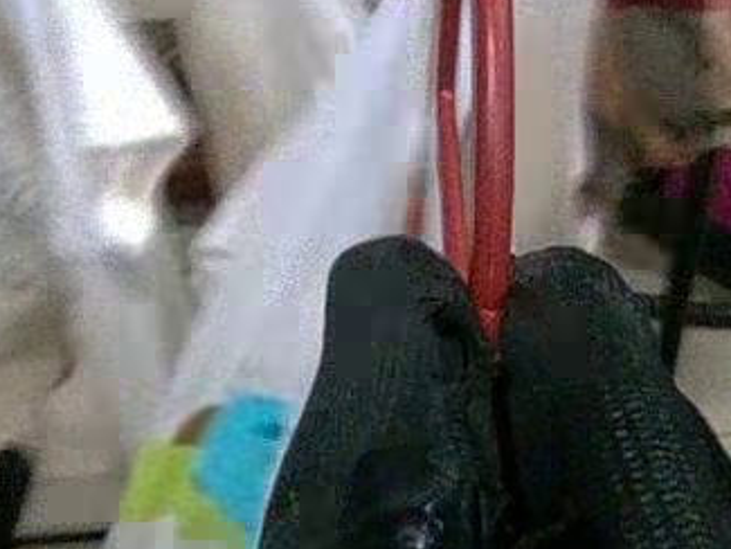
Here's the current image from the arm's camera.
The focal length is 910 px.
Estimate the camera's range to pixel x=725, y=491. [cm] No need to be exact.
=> 6 cm
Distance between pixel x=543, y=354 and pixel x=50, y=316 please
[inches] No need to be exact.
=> 21 in
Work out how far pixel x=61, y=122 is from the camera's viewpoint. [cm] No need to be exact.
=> 39 cm
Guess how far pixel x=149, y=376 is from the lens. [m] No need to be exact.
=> 0.51 m
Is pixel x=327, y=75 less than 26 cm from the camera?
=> no
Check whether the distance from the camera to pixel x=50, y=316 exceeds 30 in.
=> no
